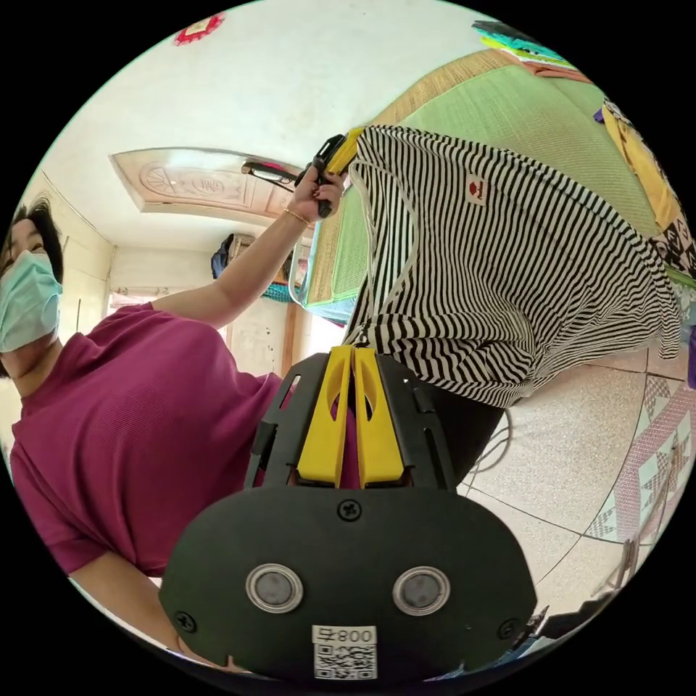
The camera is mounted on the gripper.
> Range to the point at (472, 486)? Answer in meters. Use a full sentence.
The point at (472, 486) has a depth from the camera of 0.655 meters.
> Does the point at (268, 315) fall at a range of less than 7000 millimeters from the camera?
Yes
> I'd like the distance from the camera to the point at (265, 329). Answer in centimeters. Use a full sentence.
The distance from the camera to the point at (265, 329) is 295.6 centimeters.
